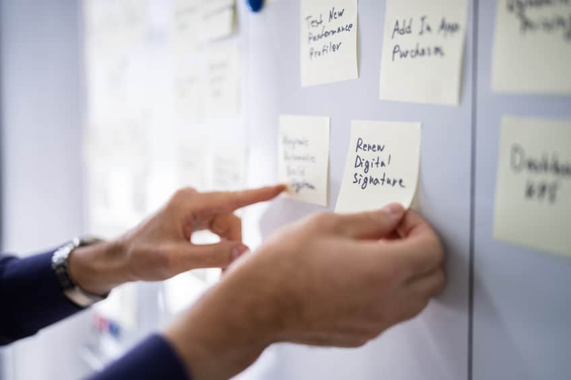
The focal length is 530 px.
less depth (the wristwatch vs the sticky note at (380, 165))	sticky note
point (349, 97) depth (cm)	42
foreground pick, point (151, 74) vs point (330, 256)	point (330, 256)
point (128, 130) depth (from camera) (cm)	72
